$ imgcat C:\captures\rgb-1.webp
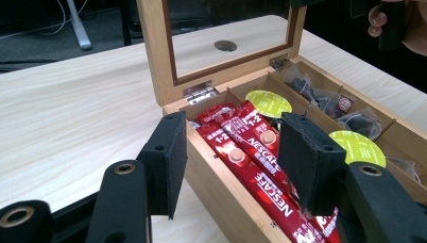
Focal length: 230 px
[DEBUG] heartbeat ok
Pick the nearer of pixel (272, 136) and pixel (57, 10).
Pixel (272, 136).
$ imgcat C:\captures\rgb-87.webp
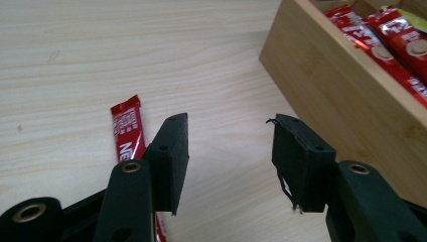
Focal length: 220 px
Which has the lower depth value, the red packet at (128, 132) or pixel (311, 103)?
The red packet at (128, 132).
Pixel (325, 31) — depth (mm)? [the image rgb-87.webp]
159 mm.
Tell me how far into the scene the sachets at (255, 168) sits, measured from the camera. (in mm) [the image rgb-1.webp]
201 mm.
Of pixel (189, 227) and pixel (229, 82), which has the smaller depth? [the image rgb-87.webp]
Pixel (189, 227).
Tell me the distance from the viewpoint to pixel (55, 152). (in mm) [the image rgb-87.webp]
153 mm.
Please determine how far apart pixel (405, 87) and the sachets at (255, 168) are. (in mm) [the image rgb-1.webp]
438 mm.
